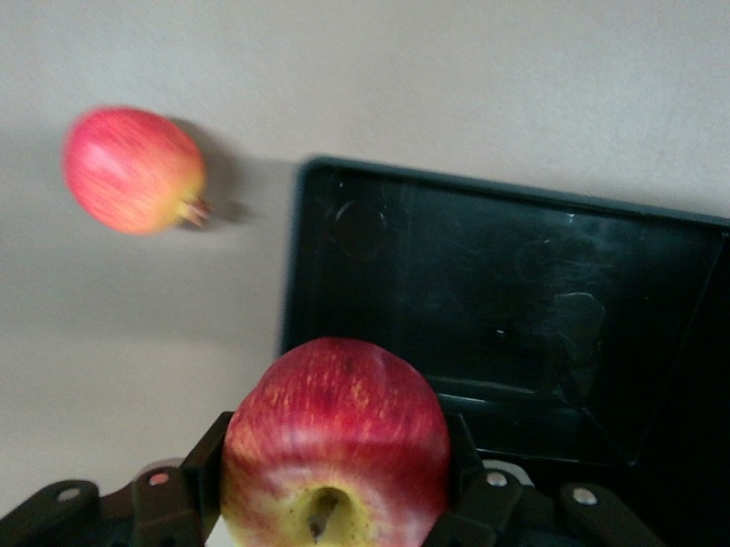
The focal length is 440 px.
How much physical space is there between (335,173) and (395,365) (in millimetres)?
203

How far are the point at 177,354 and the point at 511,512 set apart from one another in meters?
0.32

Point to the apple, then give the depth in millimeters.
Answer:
[337,438], 114 millimeters

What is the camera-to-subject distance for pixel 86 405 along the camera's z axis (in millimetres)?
373

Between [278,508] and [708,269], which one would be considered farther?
[708,269]

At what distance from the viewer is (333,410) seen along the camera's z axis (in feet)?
0.38

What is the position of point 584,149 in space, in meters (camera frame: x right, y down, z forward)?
(0.153, -0.091, 0.312)

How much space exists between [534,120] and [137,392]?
37.7 cm

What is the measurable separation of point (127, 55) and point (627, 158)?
1.160ft

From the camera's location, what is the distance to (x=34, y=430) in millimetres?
381

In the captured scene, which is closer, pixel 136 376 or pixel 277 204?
pixel 277 204

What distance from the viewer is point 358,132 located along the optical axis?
0.31 meters

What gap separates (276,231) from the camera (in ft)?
1.08

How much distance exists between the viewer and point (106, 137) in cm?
24.6

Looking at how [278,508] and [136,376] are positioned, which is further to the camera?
[136,376]

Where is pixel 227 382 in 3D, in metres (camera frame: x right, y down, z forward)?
(-0.117, 0.086, 0.366)

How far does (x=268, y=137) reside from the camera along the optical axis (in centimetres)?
30.9

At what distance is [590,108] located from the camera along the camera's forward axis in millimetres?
303
